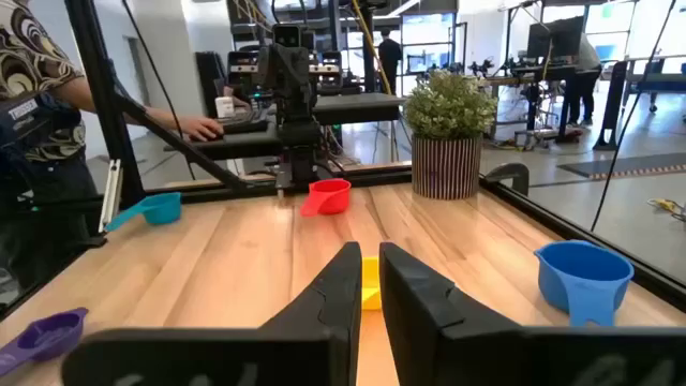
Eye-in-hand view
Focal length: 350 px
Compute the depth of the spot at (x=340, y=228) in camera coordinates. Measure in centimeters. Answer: 57.4 cm
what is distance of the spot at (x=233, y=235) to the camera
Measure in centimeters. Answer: 57.9 cm
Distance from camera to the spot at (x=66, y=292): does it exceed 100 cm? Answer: No
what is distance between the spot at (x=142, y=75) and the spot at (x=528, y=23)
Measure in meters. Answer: 5.431 m
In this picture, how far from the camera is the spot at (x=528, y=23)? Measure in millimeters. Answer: 4856 mm
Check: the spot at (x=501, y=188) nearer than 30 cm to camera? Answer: No
